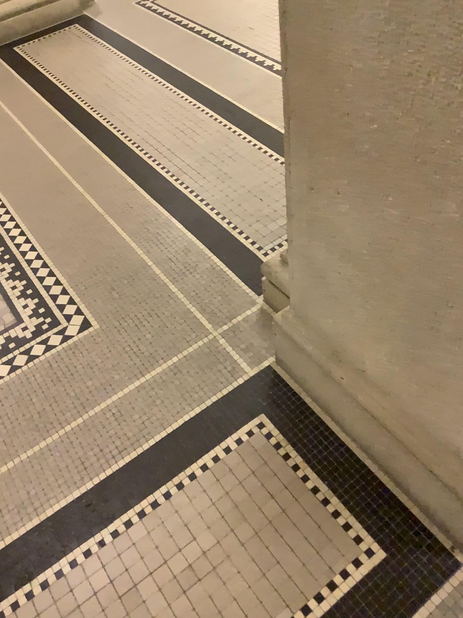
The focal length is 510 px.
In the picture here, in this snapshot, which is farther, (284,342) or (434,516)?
(284,342)

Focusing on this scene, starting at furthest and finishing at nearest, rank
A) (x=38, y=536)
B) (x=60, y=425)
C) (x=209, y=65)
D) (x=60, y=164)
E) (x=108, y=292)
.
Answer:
(x=209, y=65) → (x=60, y=164) → (x=108, y=292) → (x=60, y=425) → (x=38, y=536)

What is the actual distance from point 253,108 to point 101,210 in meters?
0.99

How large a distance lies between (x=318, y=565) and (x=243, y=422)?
42 cm

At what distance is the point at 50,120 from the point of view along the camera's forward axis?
2793 millimetres

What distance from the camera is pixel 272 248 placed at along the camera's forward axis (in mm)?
1919

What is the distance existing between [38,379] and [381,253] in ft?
3.96

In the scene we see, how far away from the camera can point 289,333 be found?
4.65 feet

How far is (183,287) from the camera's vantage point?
6.12 feet

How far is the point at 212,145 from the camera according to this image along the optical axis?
246cm

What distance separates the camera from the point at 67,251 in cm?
206

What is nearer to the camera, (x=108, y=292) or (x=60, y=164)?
(x=108, y=292)

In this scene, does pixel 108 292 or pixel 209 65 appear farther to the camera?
pixel 209 65

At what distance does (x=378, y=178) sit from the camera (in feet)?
2.73

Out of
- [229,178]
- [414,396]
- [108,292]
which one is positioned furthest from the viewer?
[229,178]

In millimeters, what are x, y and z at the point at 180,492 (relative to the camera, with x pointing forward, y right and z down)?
(1372, -133, 508)

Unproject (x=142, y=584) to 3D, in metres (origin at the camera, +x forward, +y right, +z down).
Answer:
(1.23, -0.21, 0.68)

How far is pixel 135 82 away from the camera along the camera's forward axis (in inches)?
117

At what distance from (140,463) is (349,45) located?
1161 millimetres

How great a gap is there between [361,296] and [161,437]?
752 mm

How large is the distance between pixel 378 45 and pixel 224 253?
129 centimetres

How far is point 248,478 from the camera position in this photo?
54.2 inches

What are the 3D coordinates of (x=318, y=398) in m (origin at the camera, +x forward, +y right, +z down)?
(1.44, 0.25, 0.27)
